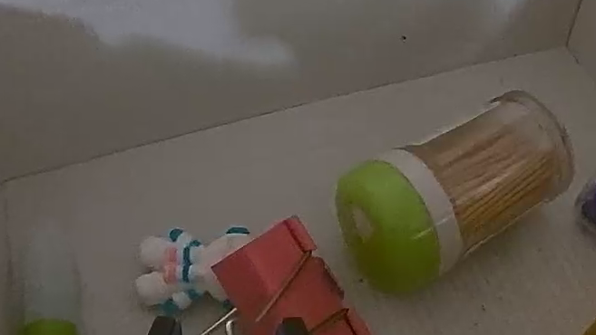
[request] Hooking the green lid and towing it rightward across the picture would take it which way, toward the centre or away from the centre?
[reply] away from the centre
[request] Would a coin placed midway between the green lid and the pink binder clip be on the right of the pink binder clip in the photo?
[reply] yes
